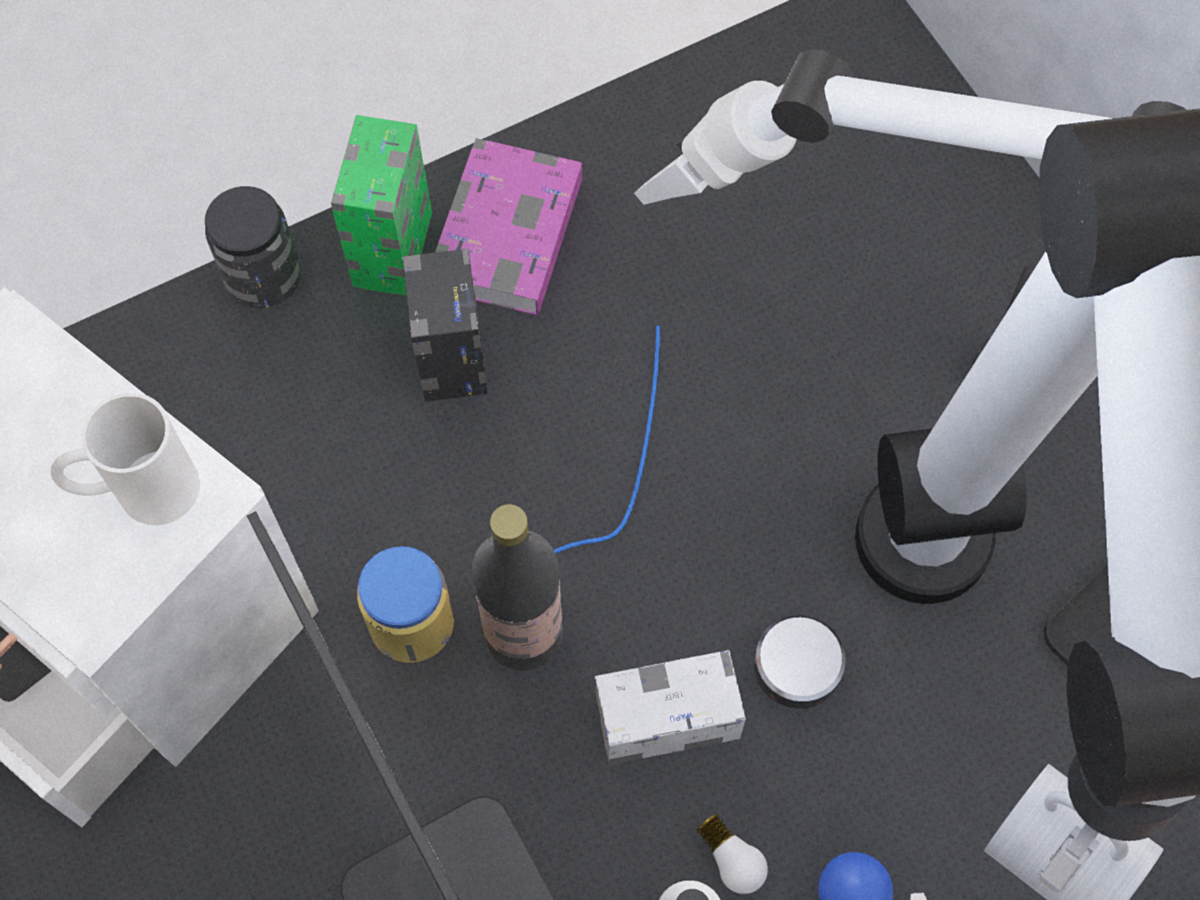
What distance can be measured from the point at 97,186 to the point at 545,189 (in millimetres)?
1285

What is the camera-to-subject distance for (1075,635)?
1697mm

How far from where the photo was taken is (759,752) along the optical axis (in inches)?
65.14

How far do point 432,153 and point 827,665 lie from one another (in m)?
1.516

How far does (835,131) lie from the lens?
193.3 centimetres

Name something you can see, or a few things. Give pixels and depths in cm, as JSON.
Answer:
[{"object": "book", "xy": [511, 221], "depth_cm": 184.7}, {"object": "box", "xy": [444, 324], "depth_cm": 167.4}]

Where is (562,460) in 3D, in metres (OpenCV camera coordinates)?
(-0.038, 0.011, 1.775)

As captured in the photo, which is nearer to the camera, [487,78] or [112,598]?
[112,598]

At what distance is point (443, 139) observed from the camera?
2.915 meters

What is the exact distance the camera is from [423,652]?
1664 mm

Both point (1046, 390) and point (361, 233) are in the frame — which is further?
point (361, 233)

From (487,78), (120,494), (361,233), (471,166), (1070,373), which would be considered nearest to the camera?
(1070,373)

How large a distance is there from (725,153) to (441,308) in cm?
31.0

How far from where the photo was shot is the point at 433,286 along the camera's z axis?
1.690 metres

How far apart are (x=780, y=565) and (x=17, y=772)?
28.97 inches

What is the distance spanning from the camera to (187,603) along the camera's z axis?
1.440 meters

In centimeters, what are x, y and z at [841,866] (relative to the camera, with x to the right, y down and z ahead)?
(21.5, 37.1, 155.5)

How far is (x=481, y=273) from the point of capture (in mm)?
1822
